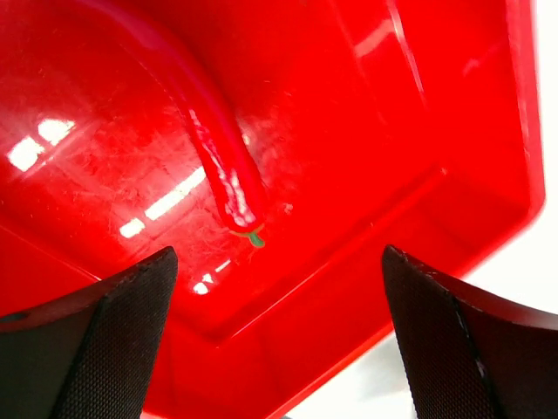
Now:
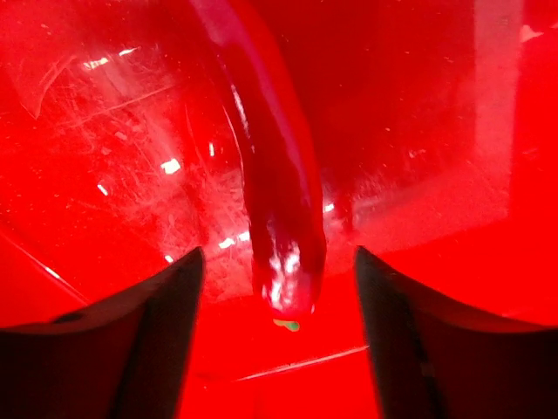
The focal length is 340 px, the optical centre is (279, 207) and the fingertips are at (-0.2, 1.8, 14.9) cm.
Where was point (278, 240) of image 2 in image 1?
[225, 174]
